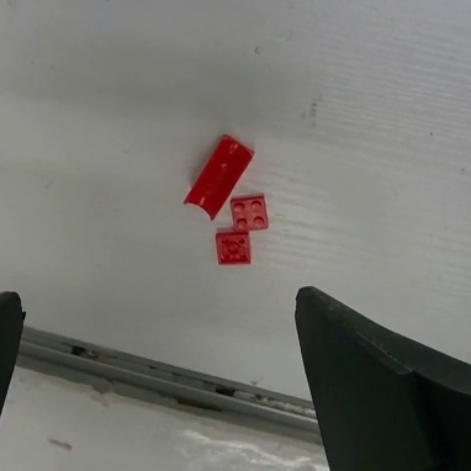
[INFO] the small red lego seen at [250, 216] depth from viewpoint: 23.0 centimetres.
[INFO] sideways alignment to the small red lego seen at [250, 216]: Right by 4.1 centimetres.
